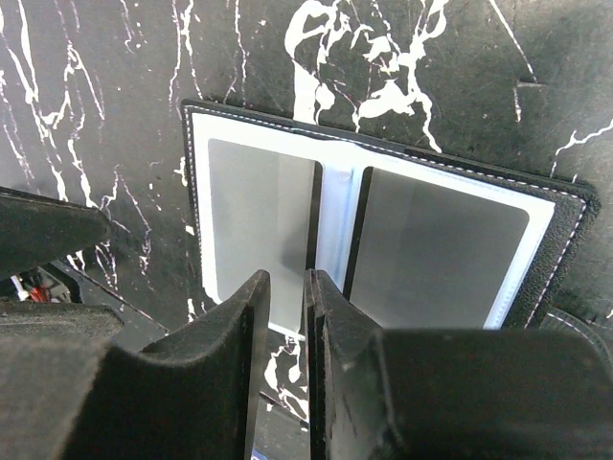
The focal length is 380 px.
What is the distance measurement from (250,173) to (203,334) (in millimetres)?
91

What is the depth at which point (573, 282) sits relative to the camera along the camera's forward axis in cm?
11.9

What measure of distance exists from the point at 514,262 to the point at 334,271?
6.7 cm

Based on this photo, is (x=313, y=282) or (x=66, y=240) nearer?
(x=313, y=282)

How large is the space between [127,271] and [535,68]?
0.862 ft

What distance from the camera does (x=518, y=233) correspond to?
0.114m

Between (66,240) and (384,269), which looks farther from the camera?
(66,240)

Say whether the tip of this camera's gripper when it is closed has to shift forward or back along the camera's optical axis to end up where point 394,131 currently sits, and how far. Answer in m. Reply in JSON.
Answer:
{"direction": "back", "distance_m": 0.020}

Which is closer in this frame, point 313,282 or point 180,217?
point 313,282

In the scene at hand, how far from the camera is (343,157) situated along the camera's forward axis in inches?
5.29

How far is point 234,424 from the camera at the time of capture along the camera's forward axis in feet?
0.230

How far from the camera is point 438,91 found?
0.117m

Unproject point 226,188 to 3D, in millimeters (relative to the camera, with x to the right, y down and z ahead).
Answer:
(-36, -20, 168)

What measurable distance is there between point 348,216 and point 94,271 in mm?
243

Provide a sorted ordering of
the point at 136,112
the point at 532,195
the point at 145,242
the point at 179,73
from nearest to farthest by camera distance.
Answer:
1. the point at 532,195
2. the point at 179,73
3. the point at 136,112
4. the point at 145,242

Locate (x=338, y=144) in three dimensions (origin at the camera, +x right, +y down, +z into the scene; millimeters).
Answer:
(11, -32, 134)

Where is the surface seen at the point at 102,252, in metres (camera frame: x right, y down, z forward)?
(-0.151, 0.014, 0.276)

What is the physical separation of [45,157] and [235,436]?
272 millimetres

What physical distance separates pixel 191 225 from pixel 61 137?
4.58 inches

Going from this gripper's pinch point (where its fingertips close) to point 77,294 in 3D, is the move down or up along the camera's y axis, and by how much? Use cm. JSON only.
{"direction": "down", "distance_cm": 3.8}

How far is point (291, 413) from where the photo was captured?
233 mm

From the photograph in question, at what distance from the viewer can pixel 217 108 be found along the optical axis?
6.32 inches

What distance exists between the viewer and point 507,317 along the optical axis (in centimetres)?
12.7

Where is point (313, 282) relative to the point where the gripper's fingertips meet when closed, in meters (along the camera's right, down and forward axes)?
(0.010, -0.001, -0.025)

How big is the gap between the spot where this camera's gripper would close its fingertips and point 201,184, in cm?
6.3

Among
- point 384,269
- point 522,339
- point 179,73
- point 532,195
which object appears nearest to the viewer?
point 522,339

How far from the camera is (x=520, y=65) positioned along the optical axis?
104 mm
